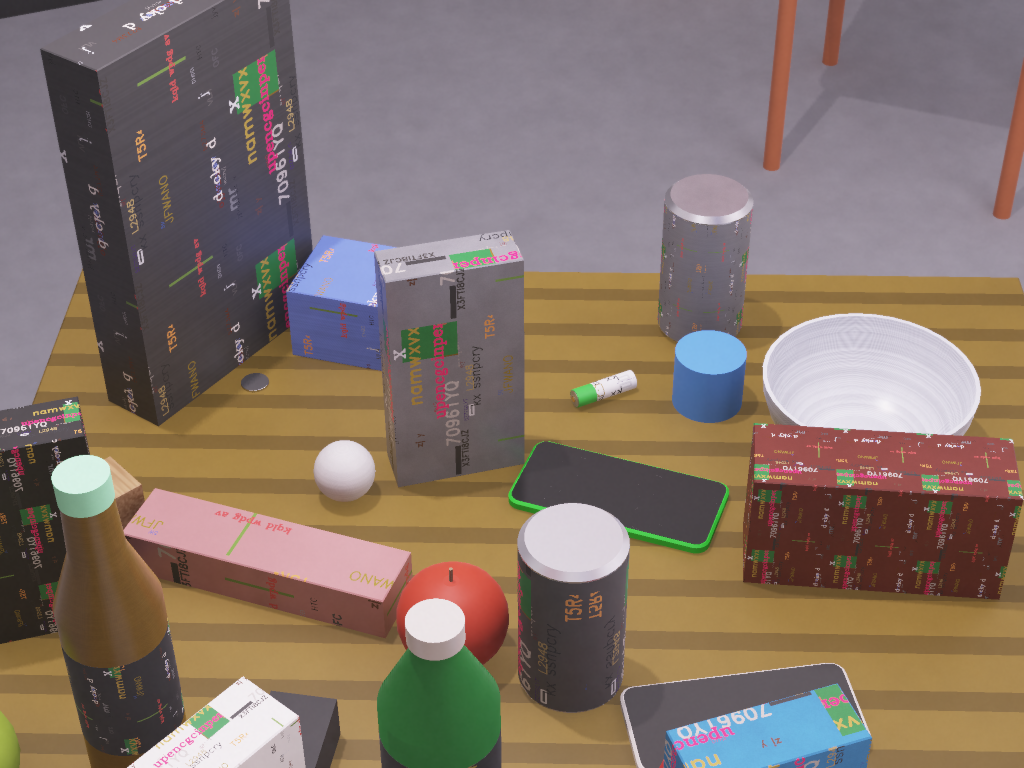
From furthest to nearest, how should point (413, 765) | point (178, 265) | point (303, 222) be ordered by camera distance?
point (303, 222) > point (178, 265) > point (413, 765)

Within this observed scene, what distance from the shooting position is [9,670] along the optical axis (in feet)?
3.68

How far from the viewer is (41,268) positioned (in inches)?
107.44

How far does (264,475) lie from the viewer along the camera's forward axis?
1.26 metres

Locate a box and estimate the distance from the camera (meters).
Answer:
(271, 561), 1.147 meters

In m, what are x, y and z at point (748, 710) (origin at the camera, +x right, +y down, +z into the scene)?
(0.117, 0.162, 0.880)

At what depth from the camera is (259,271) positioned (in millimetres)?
1337

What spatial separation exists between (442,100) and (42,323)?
0.86 m

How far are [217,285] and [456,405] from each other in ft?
0.70

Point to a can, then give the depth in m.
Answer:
(704, 256), 1.315 m

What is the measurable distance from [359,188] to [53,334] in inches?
22.59

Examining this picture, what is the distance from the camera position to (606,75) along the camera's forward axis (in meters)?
3.18

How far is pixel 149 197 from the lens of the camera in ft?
3.95

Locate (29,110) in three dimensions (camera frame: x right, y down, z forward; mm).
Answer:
(-843, -478, 3098)

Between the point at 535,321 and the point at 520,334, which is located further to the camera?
the point at 535,321

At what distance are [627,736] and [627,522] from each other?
18.0cm

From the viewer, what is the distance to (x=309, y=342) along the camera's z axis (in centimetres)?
135.7

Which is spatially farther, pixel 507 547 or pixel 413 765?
pixel 507 547

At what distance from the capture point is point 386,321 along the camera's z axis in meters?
1.17
